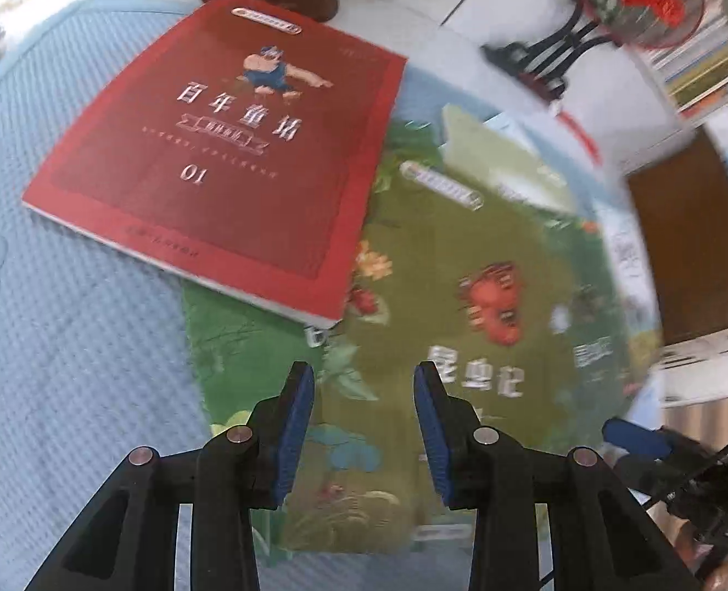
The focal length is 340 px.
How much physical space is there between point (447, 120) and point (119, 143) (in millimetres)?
207

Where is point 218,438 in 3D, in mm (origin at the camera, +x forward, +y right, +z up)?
(72, -35, -35)

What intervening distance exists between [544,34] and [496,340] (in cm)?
41.9

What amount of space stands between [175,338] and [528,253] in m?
0.20

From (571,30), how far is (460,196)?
1.153ft

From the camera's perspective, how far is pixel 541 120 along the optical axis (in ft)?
1.13

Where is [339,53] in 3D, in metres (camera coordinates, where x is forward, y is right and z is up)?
(0.182, -0.017, 0.160)

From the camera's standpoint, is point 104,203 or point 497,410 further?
point 497,410

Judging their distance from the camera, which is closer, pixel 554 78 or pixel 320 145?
pixel 320 145

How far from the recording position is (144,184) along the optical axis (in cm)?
11.4

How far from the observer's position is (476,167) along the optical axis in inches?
8.16

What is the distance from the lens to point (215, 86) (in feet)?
0.45

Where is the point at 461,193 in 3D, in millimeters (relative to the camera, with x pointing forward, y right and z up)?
(193, 59, 61)

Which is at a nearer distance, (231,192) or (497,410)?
(231,192)

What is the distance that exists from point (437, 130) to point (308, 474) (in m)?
0.21

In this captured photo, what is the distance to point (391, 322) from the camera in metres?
0.15

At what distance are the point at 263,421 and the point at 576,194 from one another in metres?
0.36

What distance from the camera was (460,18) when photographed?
0.30 m

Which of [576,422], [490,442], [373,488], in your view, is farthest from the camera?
[576,422]

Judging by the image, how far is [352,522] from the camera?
12.4 centimetres

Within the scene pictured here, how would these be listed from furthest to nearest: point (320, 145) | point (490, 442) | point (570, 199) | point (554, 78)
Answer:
point (554, 78) > point (570, 199) > point (320, 145) > point (490, 442)

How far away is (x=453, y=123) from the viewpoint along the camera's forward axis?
217 mm

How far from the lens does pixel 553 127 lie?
360mm
